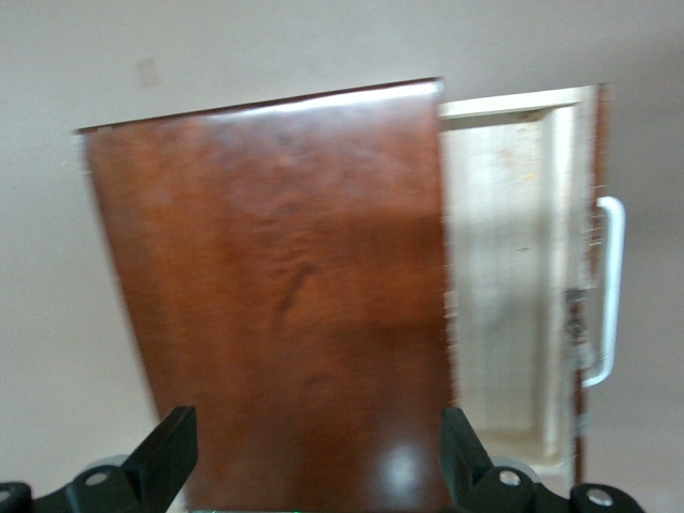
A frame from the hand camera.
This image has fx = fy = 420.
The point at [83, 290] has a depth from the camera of 22.6 inches.
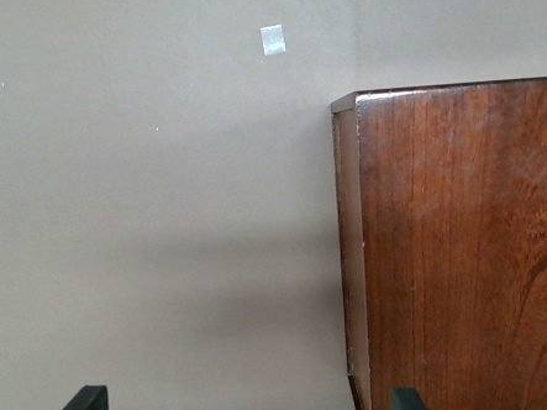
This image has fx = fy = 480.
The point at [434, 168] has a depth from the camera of 13.8 inches.
